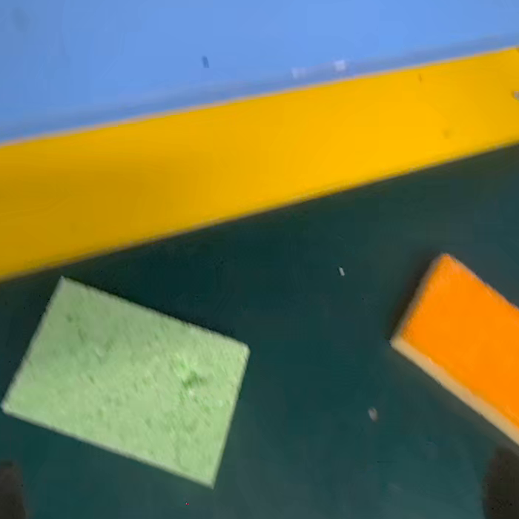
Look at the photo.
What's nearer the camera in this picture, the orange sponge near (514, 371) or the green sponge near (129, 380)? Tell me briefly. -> It looks like the green sponge is nearer.
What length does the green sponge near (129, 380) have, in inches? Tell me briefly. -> Somewhere around 4.5 in.
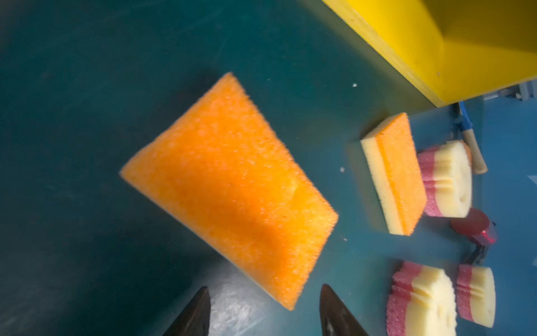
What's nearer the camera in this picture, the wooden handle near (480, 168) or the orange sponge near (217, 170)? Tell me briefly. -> It looks like the orange sponge is nearer.
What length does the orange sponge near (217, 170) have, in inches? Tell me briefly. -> Somewhere around 4.4 in.
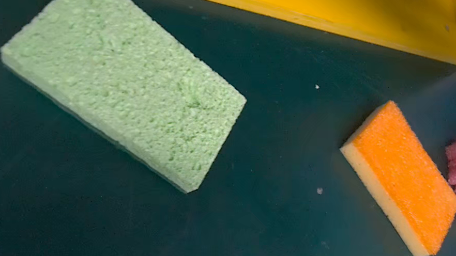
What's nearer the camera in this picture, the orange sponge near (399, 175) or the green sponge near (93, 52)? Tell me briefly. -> It looks like the green sponge is nearer.
